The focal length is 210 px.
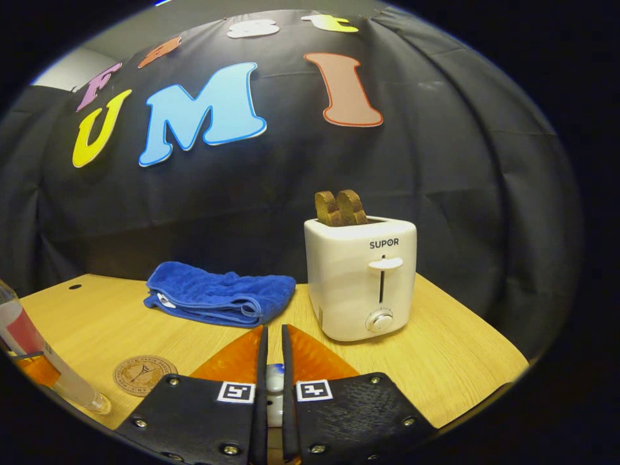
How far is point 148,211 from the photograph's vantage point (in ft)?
1.296

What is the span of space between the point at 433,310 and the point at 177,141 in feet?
2.142

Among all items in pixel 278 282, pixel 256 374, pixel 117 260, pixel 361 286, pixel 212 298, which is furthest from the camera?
pixel 117 260

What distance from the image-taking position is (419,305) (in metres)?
0.298

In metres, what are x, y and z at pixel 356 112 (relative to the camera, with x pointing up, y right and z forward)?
(0.331, 0.130, 0.421)

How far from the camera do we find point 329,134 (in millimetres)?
420

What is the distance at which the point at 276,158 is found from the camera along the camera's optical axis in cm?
41.1

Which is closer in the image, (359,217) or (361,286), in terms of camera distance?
(361,286)

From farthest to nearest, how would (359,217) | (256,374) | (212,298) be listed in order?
(212,298) > (359,217) > (256,374)

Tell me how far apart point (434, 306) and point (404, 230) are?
193 mm

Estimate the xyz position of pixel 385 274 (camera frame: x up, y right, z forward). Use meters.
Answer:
(-0.050, 0.083, 0.206)

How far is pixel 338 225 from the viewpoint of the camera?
0.913ft

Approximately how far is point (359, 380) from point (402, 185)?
18.64 inches

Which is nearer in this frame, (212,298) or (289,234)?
(212,298)

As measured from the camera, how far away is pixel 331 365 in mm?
90

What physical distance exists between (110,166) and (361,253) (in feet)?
2.217

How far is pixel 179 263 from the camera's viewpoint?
42.5cm

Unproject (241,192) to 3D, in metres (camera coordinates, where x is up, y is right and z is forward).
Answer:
(0.098, -0.143, 0.416)

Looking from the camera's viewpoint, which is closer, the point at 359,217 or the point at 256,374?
the point at 256,374

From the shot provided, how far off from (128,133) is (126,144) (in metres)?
0.042

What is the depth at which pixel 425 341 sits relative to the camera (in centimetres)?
20.1

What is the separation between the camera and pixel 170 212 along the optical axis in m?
0.403

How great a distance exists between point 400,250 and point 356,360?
15.0 cm
